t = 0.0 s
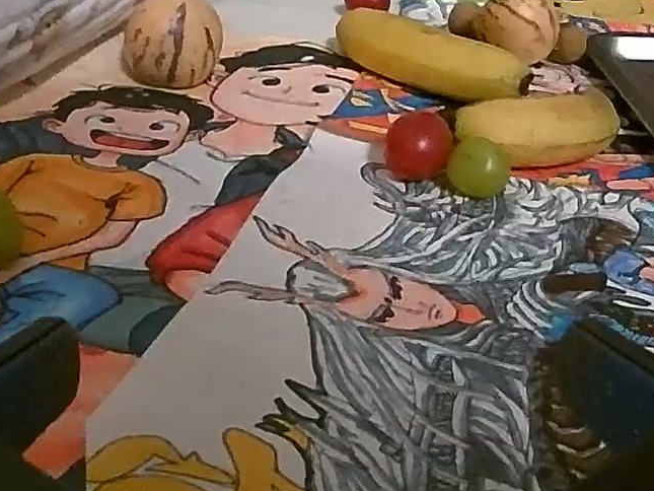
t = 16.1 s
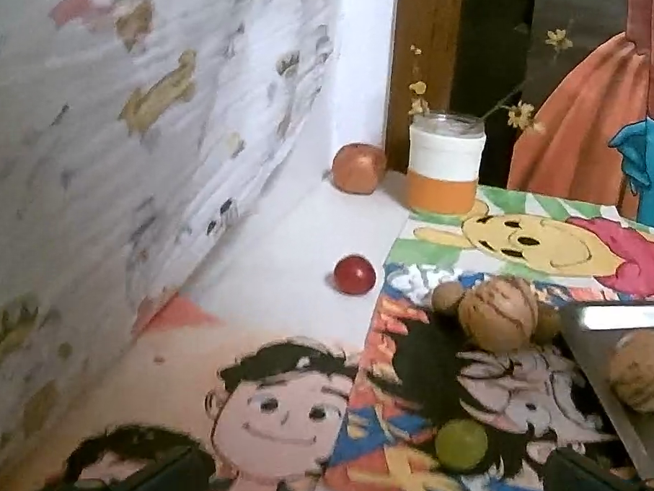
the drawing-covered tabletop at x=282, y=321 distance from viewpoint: 0.372 meters
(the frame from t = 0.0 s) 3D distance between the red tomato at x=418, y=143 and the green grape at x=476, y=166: 0.025 meters
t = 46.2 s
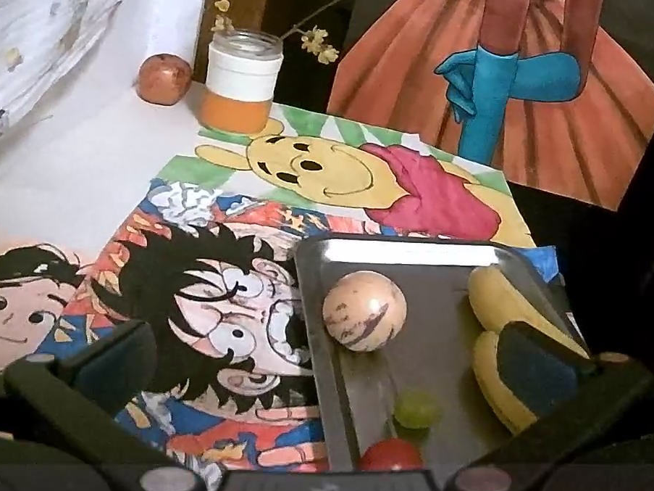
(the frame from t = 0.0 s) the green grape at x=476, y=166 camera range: 0.298 meters
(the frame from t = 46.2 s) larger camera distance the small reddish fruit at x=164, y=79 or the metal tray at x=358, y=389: The small reddish fruit
